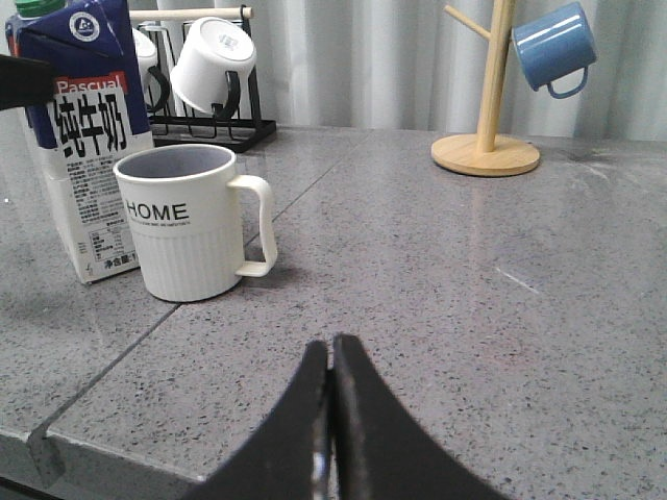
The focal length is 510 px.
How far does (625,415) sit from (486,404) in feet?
0.228

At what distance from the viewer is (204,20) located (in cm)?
62.5

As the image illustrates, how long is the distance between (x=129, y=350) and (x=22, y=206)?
32.4cm

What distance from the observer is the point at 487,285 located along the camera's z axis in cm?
38.0

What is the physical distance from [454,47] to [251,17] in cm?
28.3

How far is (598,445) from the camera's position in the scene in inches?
9.84

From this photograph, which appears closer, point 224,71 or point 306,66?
point 224,71

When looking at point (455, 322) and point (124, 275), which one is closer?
point (455, 322)

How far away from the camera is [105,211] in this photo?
0.388 metres

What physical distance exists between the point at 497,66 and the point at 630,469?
457 mm

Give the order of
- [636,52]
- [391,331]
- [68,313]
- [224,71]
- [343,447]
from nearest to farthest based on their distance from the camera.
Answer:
[343,447] → [391,331] → [68,313] → [224,71] → [636,52]

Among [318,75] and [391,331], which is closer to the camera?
[391,331]

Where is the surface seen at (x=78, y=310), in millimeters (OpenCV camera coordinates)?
(-181, 52, 371)

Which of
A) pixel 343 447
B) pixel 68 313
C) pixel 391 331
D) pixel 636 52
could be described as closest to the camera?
pixel 343 447

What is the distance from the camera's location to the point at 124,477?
0.259m

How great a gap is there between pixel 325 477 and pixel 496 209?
47.1cm

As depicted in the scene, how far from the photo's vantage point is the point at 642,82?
2.256 ft

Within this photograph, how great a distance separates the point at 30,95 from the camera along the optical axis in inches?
12.66

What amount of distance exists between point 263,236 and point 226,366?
0.328ft

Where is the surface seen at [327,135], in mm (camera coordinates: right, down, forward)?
(-4, -153, 768)

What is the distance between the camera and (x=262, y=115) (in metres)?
0.840

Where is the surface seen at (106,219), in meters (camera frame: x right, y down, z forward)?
(-0.169, -0.014, 0.390)

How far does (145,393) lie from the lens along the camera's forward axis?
294 mm
